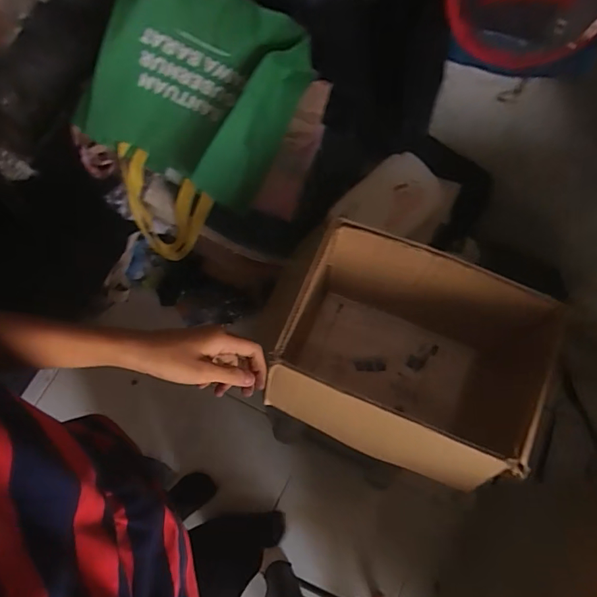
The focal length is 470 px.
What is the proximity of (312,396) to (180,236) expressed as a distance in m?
0.626

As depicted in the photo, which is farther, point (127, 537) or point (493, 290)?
point (493, 290)

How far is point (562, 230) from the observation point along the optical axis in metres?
1.175

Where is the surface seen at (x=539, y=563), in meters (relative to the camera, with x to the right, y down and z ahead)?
(0.604, 0.680, 1.167)

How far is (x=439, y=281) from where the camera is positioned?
0.807m

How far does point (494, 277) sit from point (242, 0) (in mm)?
635

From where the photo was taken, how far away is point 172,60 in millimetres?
965

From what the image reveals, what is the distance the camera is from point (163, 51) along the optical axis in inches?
37.57

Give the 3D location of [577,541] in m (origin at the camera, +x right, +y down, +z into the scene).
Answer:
(0.670, 0.600, 1.132)

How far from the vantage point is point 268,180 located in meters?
1.035

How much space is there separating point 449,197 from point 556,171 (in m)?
0.218

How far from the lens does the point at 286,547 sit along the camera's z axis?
1.234 meters

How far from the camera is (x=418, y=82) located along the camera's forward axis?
989 mm

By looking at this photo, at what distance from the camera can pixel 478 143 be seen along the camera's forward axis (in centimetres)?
112.1

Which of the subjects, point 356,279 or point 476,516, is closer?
point 356,279

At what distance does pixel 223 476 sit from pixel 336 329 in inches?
43.15

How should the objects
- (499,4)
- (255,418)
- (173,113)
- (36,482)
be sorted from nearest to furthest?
(36,482)
(499,4)
(173,113)
(255,418)

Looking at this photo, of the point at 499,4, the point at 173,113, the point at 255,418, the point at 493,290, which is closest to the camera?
the point at 499,4

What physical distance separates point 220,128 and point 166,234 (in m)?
0.319

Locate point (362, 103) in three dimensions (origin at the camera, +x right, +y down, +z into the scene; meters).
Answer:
(0.124, -0.397, 1.061)

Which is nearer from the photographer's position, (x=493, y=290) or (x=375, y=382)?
(x=493, y=290)

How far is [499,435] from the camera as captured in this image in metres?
0.854

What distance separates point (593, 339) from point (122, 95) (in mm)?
1430
